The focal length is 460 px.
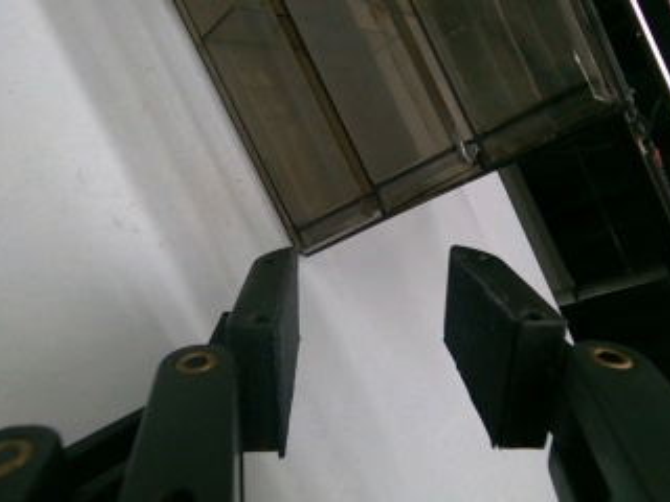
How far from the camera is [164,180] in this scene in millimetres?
127

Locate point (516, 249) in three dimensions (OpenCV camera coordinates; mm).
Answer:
(138, -1, 347)

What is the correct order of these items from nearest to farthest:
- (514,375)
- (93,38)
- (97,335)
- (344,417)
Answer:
1. (514,375)
2. (97,335)
3. (93,38)
4. (344,417)

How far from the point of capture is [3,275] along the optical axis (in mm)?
91

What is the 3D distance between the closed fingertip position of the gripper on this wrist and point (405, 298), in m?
0.09

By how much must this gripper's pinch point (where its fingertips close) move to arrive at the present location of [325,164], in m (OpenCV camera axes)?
(-0.011, -0.035, 0.029)

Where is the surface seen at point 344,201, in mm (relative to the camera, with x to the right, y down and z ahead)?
(3, -15, 141)

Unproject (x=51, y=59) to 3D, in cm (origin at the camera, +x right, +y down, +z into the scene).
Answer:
(-7.1, -4.8, 11.3)

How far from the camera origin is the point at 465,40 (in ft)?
0.37

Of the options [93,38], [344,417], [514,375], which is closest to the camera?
[514,375]

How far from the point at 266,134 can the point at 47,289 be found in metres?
0.08

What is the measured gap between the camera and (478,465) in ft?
0.66

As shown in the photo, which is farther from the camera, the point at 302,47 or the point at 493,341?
the point at 302,47

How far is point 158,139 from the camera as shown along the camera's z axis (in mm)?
130

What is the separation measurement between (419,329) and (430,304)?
1.9 cm

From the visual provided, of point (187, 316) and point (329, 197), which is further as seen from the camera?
point (329, 197)

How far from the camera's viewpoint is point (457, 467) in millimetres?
187

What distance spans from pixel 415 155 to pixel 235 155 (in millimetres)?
61

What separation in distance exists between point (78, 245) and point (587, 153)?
1.82 meters

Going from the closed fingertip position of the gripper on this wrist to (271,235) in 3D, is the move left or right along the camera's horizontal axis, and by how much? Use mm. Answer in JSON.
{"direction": "left", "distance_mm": 30}

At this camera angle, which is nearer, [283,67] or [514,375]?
[514,375]

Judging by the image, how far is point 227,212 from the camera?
0.461 ft

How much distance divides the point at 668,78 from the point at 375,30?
120.4cm

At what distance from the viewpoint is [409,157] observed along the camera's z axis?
12.8 cm

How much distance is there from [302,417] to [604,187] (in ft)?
5.84

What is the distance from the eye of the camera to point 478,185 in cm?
33.4

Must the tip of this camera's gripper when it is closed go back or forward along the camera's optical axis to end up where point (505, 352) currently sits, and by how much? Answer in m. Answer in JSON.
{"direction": "back", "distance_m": 0.038}
